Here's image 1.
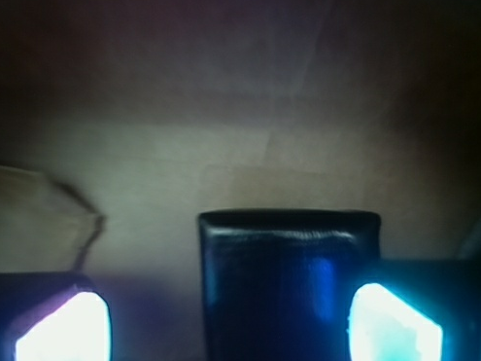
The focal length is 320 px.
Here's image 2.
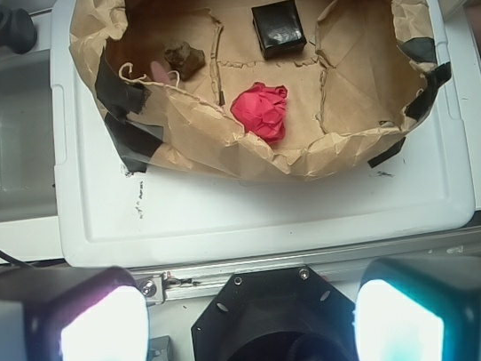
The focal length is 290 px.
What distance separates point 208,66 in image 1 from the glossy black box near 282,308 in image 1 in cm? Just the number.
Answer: 6.6
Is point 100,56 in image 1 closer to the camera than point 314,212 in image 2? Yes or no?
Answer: yes
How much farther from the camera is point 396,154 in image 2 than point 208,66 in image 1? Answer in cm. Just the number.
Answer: 19.2
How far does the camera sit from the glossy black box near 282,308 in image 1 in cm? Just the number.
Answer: 8.2
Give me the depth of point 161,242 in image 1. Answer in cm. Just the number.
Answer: 9.1
